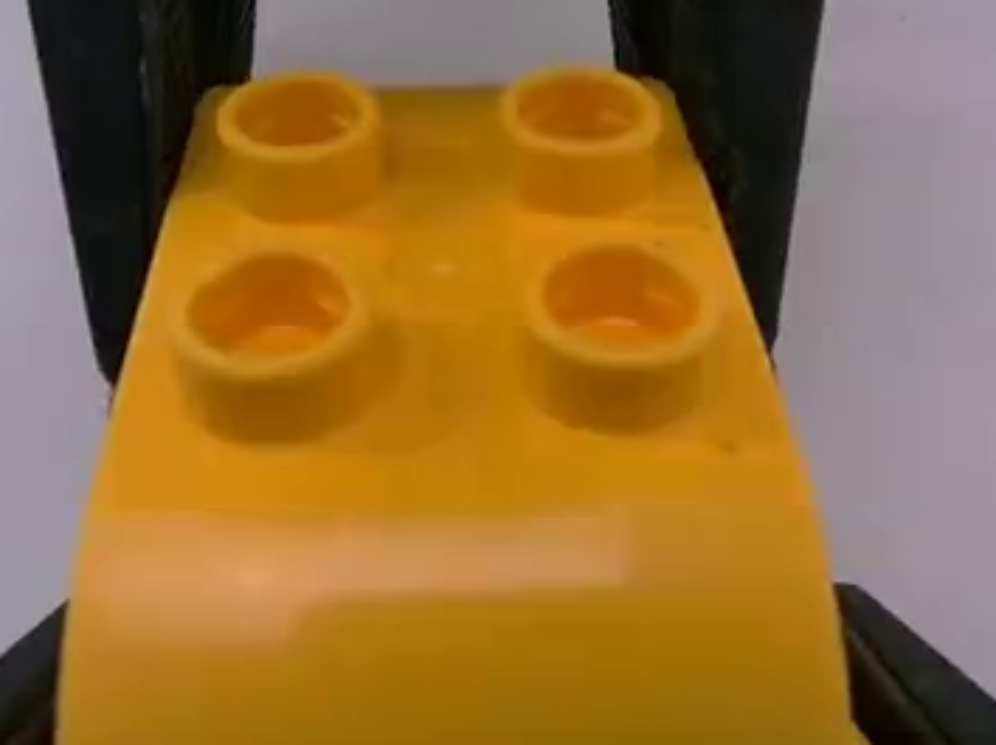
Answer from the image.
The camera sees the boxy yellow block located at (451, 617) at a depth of 4.7 centimeters.
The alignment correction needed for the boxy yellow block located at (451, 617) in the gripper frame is 0.2 centimeters left and 3.8 centimeters up.
